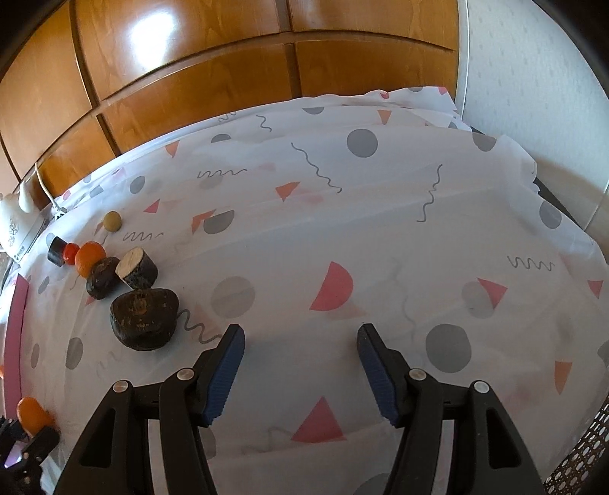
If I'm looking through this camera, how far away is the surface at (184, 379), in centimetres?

about 7.0 centimetres

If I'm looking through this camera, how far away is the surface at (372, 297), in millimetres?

about 135 millimetres

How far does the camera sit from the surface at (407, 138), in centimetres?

about 18.9 centimetres

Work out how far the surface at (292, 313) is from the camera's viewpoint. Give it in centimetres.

about 13.6 centimetres

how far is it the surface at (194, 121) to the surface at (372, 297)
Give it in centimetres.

about 43.2 centimetres

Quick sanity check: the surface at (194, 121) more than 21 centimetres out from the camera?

yes

